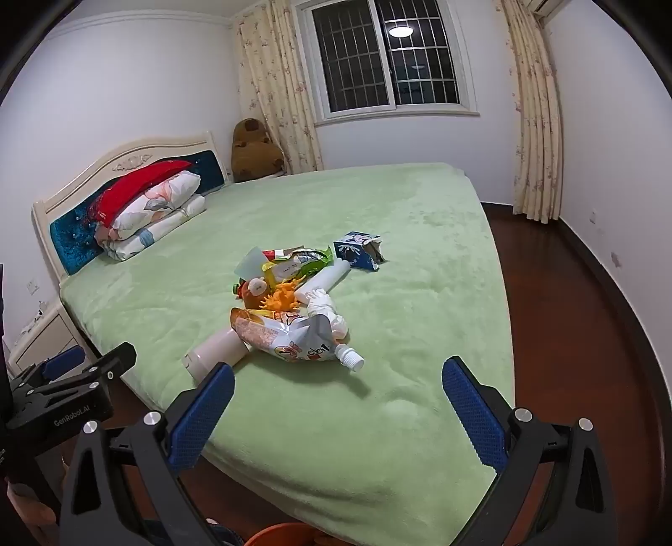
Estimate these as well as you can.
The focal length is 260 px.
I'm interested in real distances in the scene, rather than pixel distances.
### Straight-line distance, the spot at pixel (531, 185) to the spot at pixel (199, 444)?
247.2 centimeters

### Tell me the distance from the viewpoint to the spot at pixel (510, 207).
191.1 centimeters

### Distance of the spot at pixel (383, 119) from the lens?
196.3 centimeters

### Along the camera's viewing axis, how much farther is the spot at pixel (153, 188) than the spot at pixel (327, 313)?
78.3 centimeters

### Let me know the depth of the spot at pixel (506, 375).
25.6 centimeters

### If I'm looking through this camera, how far away is the spot at pixel (531, 185)?
160.4 centimeters

